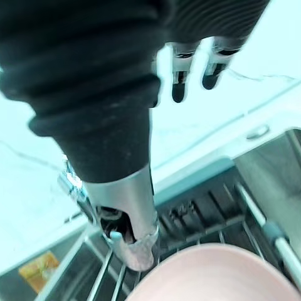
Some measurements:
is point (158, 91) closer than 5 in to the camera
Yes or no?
Yes
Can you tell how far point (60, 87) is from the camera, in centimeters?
4.9 cm
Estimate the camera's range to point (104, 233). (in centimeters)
8.2 cm
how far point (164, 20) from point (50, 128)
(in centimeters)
4.4 cm
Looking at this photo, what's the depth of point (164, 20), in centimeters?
5.4 cm
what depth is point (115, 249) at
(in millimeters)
85 mm
